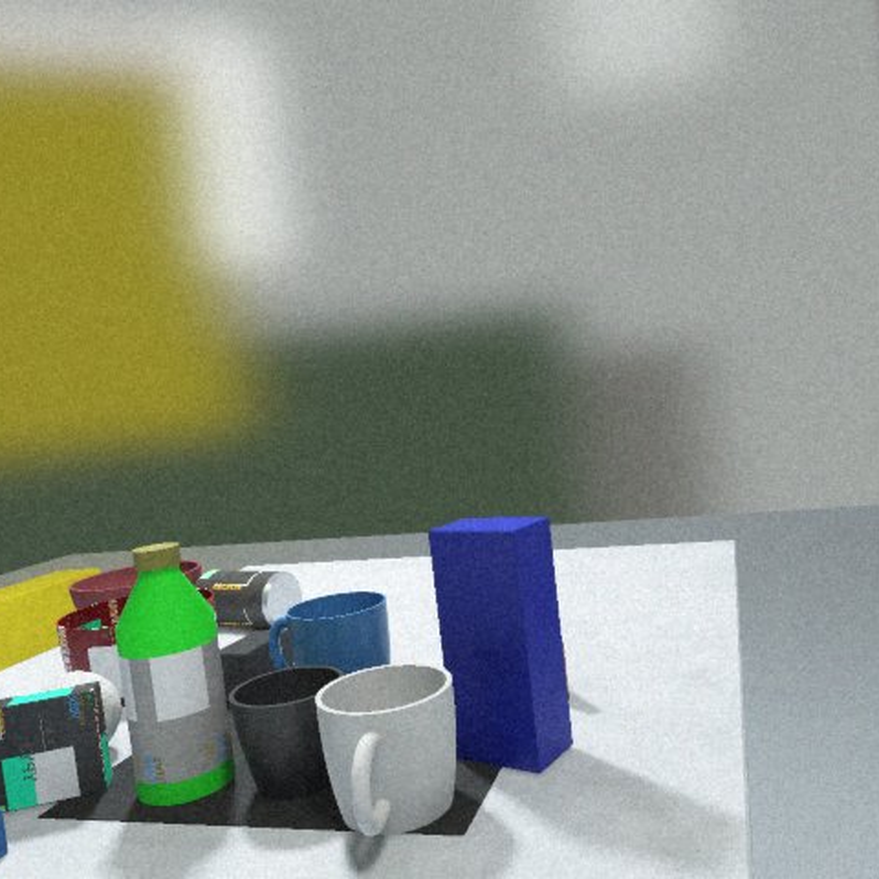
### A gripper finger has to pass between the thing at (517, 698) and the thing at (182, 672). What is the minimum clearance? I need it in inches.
6.2

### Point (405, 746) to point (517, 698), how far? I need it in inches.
3.6

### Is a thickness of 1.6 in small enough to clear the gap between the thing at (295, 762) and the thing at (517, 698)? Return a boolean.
True

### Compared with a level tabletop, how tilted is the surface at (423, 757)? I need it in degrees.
86

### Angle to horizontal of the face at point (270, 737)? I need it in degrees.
82

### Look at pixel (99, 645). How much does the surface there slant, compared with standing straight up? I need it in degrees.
1

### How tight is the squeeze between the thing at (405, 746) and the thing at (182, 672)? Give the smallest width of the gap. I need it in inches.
3.8

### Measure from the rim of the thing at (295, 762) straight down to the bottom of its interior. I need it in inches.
2.4

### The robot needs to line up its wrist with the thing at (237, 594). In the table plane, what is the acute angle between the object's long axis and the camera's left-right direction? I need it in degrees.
32

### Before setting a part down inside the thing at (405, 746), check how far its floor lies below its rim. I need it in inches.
2.8

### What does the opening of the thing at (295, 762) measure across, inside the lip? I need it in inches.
2.7

